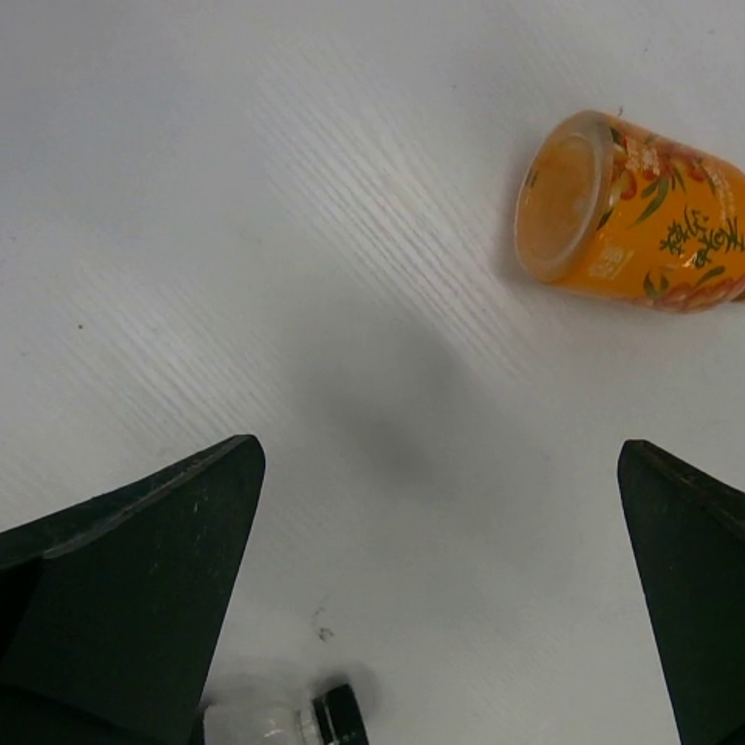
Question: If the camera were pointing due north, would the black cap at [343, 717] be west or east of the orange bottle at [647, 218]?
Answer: west

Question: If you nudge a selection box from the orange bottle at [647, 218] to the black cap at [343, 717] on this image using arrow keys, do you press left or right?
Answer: left

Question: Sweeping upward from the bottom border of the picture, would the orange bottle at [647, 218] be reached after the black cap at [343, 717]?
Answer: yes

